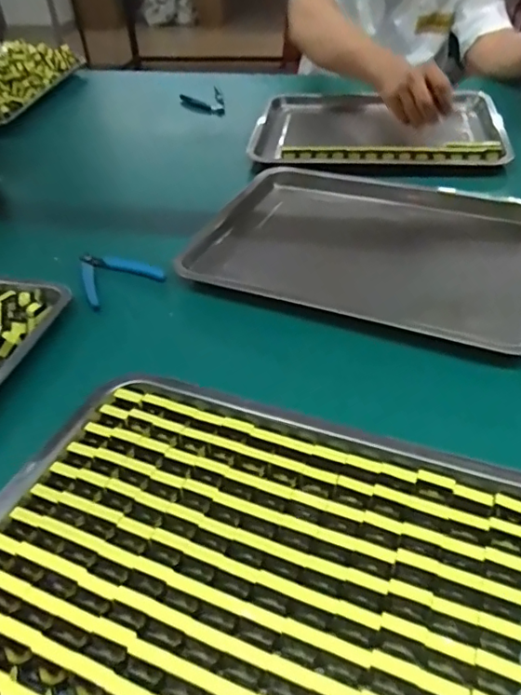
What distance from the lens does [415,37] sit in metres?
1.289

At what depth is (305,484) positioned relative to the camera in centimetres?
37.0

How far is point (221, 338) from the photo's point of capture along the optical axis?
552 mm

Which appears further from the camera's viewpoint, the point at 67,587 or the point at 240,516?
the point at 240,516

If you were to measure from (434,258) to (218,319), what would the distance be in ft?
0.872

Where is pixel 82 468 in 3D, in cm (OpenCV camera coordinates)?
(-12.9, 8.7, 38.8)

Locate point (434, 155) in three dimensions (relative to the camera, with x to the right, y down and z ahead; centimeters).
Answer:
(26.6, -29.3, 81.4)

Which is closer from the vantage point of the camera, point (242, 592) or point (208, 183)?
point (242, 592)

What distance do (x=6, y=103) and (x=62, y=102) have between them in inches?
5.25

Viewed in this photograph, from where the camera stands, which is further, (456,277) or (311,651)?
(456,277)

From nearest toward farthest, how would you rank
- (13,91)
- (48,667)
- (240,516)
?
(48,667) < (240,516) < (13,91)

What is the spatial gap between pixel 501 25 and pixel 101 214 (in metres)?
0.979

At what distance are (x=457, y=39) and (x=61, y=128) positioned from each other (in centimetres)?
90.2

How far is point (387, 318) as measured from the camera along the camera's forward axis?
50.7 centimetres

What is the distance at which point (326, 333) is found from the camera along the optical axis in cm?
52.2

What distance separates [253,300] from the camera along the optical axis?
1.859 feet

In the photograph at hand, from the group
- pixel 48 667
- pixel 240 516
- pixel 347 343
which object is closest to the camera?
pixel 48 667

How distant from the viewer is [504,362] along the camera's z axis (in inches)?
19.27

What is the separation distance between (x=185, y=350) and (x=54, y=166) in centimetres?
71.2

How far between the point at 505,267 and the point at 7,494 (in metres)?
0.543

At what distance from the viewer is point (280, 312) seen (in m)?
0.547

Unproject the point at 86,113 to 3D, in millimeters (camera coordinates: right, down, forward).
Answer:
(-367, -493, 1126)

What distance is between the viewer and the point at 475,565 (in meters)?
0.320
